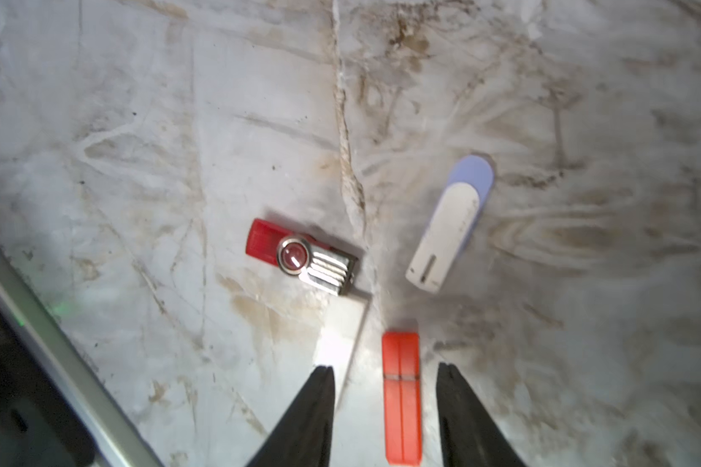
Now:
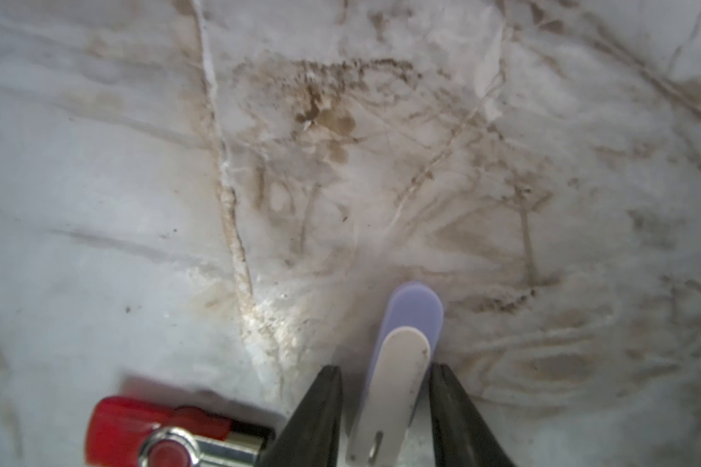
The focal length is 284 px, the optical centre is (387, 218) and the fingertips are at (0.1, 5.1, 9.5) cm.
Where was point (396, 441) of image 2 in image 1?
[444, 265]
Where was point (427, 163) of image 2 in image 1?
[480, 72]
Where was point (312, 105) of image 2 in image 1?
[400, 33]
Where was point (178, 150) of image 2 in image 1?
[312, 65]
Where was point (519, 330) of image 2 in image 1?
[547, 203]
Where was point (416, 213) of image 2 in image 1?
[469, 109]
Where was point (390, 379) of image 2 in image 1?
[446, 219]
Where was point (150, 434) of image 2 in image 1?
[284, 239]
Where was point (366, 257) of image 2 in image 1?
[430, 140]
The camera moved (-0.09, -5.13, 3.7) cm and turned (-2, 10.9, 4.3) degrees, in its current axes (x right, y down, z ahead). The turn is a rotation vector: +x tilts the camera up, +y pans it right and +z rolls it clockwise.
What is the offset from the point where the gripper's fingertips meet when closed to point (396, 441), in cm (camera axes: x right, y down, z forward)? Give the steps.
Match in image 1: (444, 265)
Lens distortion: small
With the camera's turn undone = (444, 265) rotated by (2, -10.9, -4.3) degrees = (392, 252)
Disparity in y = 252 - 441 = -189 px
Pixels from centre = 252 - 218 = 34 px
Depth = (focal length · move down - pixels from centre · move ahead) / disparity = (284 · (-5.13) - 34 · 3.7) / (-189) = (-1456.92 - 125.8) / (-189) = -1582.72 / (-189) = 8.4 cm
Right of the camera ≈ 0.3 cm
Down from the camera ≈ 6.2 cm
Offset = (right, down, depth) - fingertips = (0.3, 6.2, 8.4) - (0.1, 5.1, 9.5) = (0.2, 1.1, -1.1) cm
Is that point where the fingertips would close? yes
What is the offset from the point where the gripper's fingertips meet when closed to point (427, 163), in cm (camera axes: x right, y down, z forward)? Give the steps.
Match in image 1: (480, 72)
Lens distortion: small, but non-square pixels can throw off triangulation
Depth by eye ≈ 9.5 cm
Right of the camera = (x - centre x) · depth / focal length = (427 - 387) · 9.5 / 284 = 1.3 cm
Down from the camera = (y - centre y) · depth / focal length = (163 - 218) · 9.5 / 284 = -1.8 cm
Offset = (right, down, depth) - fingertips = (1.3, -1.8, 9.5) - (0.1, 5.1, 9.5) = (1.2, -6.9, 0.0) cm
Is that point where the fingertips would close? no
